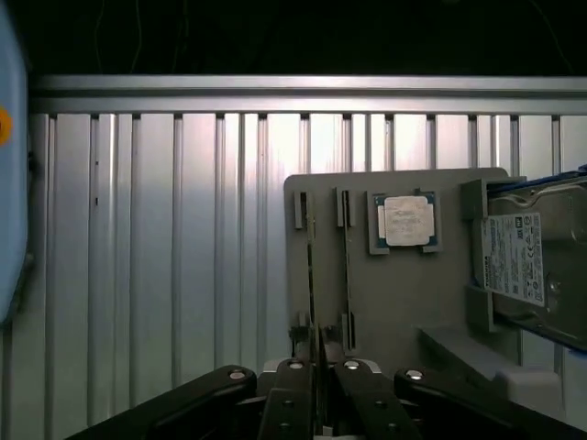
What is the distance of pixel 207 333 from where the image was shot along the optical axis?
33.1cm

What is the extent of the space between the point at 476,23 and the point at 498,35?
79 millimetres

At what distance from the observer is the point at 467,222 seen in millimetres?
330

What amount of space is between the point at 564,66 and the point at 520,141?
3.616 feet

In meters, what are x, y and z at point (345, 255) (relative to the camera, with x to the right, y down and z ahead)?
(0.048, 0.028, 0.329)

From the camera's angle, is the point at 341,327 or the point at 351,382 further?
the point at 341,327

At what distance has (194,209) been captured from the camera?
0.34m

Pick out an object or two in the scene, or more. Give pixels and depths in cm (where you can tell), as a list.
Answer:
- gray tray [404,302]: 32.7 cm
- ram [313,274]
- processor [406,222]: 31.6 cm

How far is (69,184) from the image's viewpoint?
338mm

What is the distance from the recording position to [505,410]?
0.08m

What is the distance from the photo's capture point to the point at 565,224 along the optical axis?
213 mm

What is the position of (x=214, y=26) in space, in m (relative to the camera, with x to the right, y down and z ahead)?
(-0.252, -0.637, 1.150)

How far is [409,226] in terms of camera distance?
316 mm

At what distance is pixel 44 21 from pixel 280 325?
124.5 centimetres

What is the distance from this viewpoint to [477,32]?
1139 mm

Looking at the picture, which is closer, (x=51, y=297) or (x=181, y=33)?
(x=51, y=297)

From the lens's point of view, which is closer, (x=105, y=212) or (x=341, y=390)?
(x=341, y=390)

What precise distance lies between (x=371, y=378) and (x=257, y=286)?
23.8 cm
